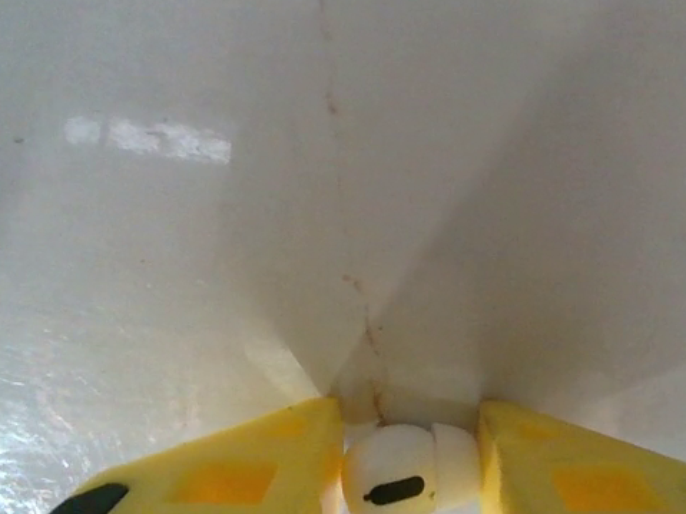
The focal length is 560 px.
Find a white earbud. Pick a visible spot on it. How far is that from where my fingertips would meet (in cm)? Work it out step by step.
Where the fingertips would meet: pixel (410, 426), depth ≈ 9.4 cm
White earbud: pixel (407, 471), depth ≈ 8.2 cm
Ahead = object depth - fingertip depth = 8.2 - 9.4 = -1.2 cm
Right of the fingertips ≈ -0.1 cm
Down from the fingertips ≈ 0.2 cm
Distance = √(ahead² + right² + down²) = √((-1.2)² + (-0.1)² + 0.2²) = 1.2 cm
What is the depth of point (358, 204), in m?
0.070
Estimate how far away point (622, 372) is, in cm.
8.5
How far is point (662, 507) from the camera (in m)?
0.060
